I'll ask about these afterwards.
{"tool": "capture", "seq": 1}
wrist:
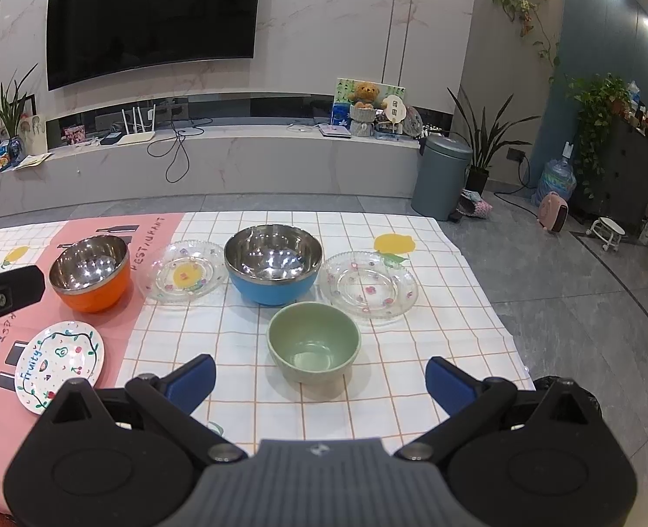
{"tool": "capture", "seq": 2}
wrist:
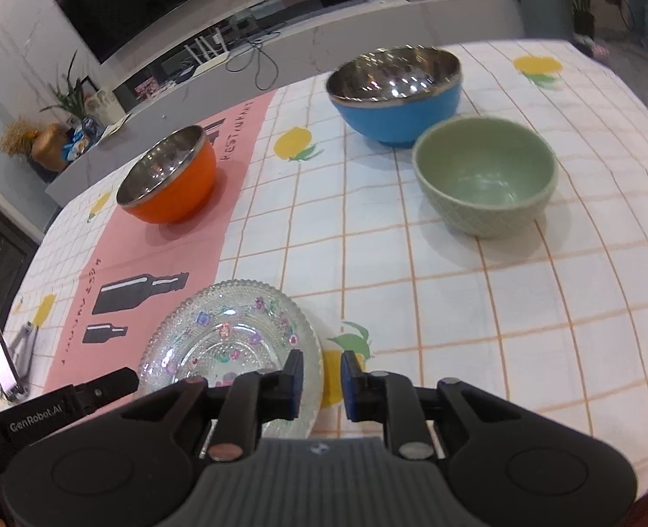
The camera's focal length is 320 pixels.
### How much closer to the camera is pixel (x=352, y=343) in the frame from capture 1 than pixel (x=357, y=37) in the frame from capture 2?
818 mm

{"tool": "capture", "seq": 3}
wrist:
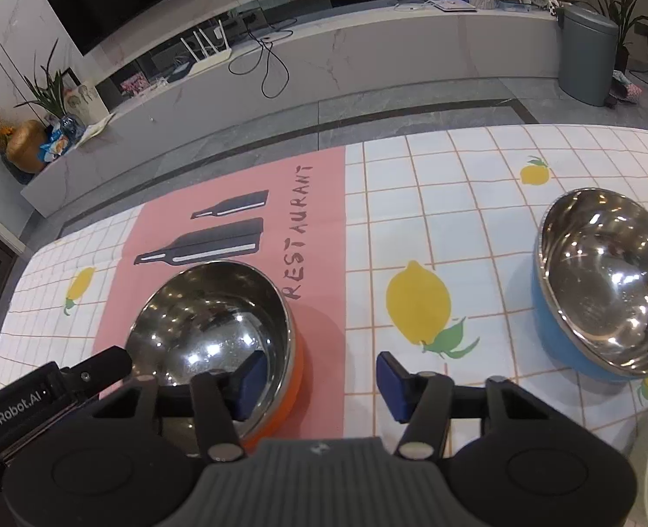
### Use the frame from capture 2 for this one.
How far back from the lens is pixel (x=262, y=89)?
around 1346 mm

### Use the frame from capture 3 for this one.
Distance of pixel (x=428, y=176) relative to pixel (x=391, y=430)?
around 225 mm

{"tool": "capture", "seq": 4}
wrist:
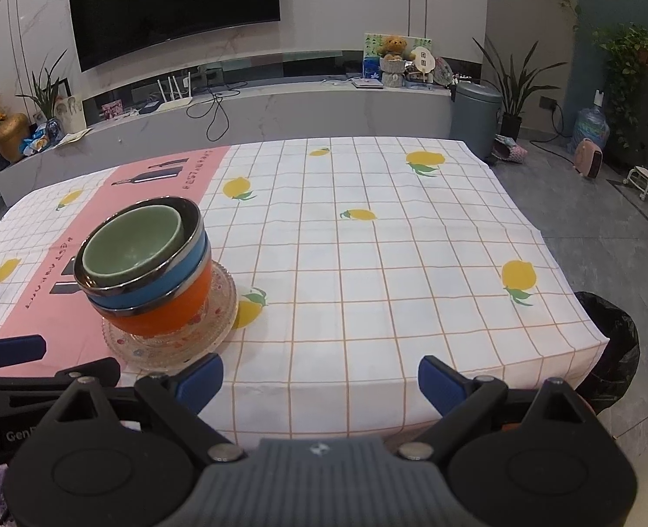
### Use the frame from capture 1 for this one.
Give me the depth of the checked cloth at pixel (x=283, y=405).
around 313 mm

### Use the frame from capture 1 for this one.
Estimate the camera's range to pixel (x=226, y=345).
around 367 mm

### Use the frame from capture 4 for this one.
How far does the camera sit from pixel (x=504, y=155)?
around 1492 mm

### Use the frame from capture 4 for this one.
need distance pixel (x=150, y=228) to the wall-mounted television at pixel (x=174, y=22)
around 1645 mm

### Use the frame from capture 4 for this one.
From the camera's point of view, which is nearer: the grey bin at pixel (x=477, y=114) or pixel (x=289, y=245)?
pixel (x=289, y=245)

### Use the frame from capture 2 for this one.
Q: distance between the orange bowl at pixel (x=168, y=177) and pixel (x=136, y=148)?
around 1707 mm

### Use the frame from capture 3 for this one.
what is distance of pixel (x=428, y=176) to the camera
around 293 mm

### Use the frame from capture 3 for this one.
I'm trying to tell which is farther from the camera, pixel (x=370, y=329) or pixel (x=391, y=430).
pixel (x=370, y=329)

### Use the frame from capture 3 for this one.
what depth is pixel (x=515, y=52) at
around 944 mm

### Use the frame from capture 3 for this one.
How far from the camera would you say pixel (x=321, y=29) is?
around 1010 mm

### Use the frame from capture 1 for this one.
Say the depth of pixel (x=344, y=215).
around 653 mm

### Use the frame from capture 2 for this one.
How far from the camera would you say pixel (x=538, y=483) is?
around 38 mm

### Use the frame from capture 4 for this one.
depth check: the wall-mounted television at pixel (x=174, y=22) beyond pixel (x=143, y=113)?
nope

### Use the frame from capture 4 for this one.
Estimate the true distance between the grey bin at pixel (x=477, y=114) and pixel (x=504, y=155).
around 326 mm

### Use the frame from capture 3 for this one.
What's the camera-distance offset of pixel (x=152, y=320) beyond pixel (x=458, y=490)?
around 161 mm

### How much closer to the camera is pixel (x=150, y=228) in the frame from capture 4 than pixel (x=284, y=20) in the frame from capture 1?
1023 mm

